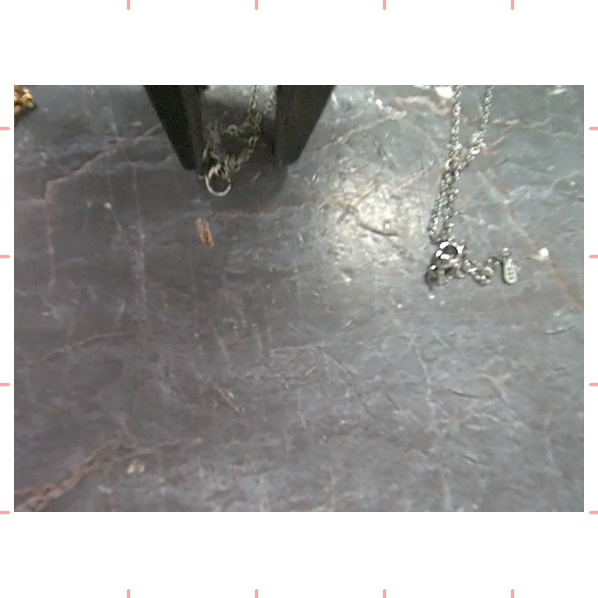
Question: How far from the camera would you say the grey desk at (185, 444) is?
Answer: 8.1 centimetres

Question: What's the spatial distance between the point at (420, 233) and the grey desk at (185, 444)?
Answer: 7.7 centimetres

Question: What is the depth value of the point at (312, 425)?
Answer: 8.8 centimetres

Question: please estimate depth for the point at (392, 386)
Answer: 9.4 centimetres

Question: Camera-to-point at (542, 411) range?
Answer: 10.0 centimetres

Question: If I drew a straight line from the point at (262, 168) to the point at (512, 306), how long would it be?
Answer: 7.2 centimetres

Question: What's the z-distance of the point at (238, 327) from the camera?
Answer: 9.1 centimetres

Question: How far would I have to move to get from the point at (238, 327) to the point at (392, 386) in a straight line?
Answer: 3.9 centimetres

